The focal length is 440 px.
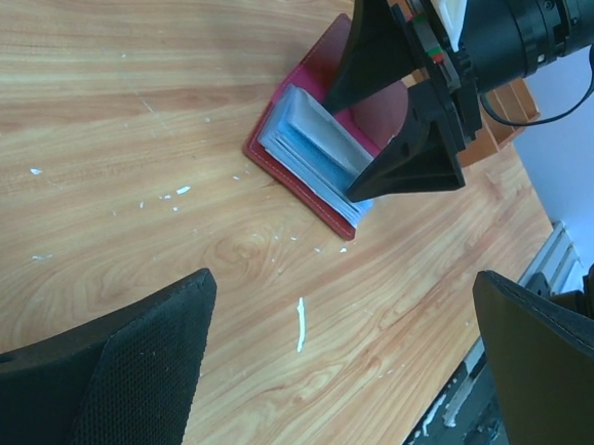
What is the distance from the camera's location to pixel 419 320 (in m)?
0.356

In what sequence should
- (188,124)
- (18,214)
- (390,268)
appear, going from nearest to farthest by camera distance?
(18,214) < (188,124) < (390,268)

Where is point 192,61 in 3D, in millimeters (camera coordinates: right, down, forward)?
(-66, -104, 293)

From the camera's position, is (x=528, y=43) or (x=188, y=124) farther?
(x=188, y=124)

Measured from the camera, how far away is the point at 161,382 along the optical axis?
0.370 ft

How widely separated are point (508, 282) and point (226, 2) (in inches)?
11.73

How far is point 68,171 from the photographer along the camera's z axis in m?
0.220

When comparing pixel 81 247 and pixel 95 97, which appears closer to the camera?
pixel 81 247

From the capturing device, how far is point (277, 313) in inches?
10.61

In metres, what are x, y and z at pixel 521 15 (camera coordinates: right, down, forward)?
(0.122, -0.112, 0.227)

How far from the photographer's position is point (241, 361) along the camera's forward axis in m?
0.243

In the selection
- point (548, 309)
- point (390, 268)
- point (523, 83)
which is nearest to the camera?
point (548, 309)

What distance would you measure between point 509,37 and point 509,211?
38.2cm

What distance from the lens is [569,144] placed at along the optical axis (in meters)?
0.667

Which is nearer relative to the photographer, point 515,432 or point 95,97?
point 515,432

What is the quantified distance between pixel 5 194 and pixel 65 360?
15.1cm

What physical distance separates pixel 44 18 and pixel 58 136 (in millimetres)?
66

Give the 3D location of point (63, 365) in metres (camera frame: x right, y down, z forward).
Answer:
(-0.038, 0.024, 0.077)

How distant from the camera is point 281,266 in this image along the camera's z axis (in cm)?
28.3

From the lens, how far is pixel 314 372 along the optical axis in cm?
27.2

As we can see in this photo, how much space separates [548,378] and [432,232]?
0.336 meters

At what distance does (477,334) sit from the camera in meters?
0.409

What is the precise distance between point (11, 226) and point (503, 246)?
485mm
